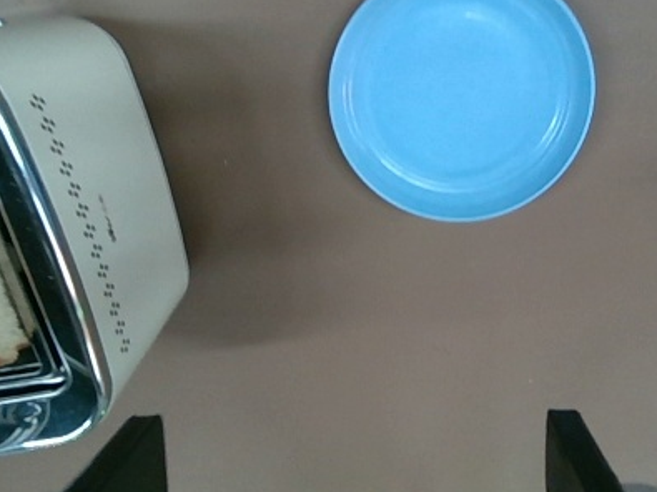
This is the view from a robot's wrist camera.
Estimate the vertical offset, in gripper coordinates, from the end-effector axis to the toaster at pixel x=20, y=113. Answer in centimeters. It's 8.3 centimeters up.
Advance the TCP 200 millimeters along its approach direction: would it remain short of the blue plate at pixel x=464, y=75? Yes
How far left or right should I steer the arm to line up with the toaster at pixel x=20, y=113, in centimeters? Approximately 19.2 centimeters left.
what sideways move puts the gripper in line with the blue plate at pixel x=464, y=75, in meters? 0.058 meters right, approximately.
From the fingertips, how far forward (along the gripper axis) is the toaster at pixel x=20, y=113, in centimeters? About 18.2 centimeters along the axis.
